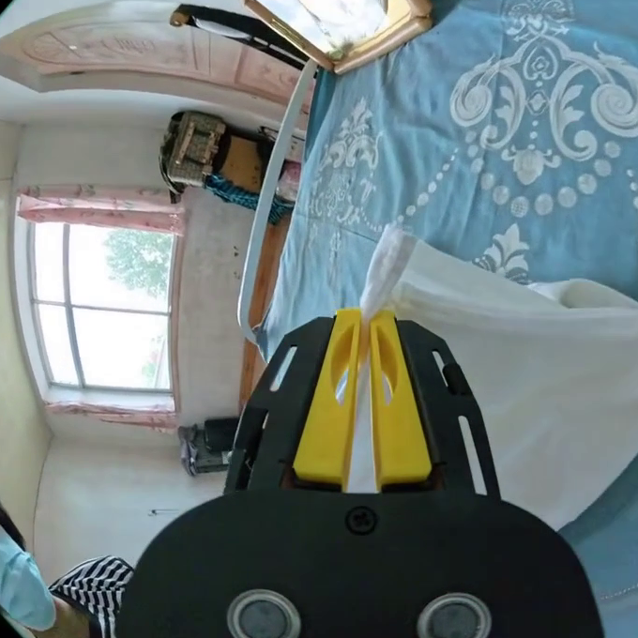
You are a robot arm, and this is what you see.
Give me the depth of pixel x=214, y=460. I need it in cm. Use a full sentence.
Pixel x=214, y=460 sits 384.5 centimeters from the camera.
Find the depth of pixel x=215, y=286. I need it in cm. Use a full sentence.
The range from the camera to pixel x=215, y=286 is 342.0 centimeters.
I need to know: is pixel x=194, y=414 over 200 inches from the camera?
No.
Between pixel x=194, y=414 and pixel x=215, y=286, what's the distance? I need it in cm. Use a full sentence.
The Euclidean distance from pixel x=194, y=414 to pixel x=215, y=286 measures 217.6 centimeters.
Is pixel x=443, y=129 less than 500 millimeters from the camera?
Yes.
